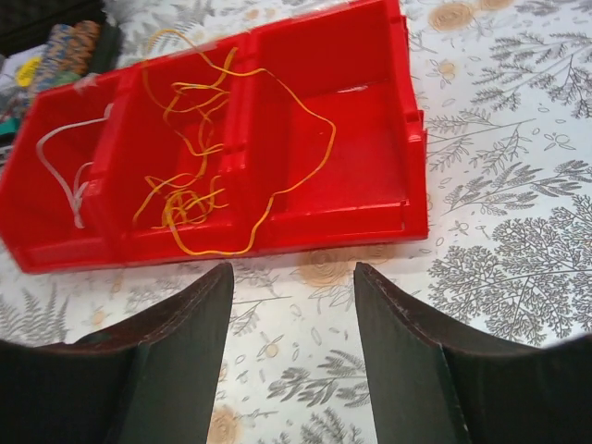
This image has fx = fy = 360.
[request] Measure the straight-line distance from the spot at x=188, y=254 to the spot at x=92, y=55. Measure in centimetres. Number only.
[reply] 34.9
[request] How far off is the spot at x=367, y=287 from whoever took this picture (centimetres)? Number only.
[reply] 12.2
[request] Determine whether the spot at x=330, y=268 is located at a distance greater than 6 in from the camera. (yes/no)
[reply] Yes.
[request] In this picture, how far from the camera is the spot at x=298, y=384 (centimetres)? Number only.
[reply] 24.8
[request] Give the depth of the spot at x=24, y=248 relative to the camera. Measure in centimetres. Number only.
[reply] 32.8
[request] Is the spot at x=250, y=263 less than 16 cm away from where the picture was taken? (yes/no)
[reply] No.
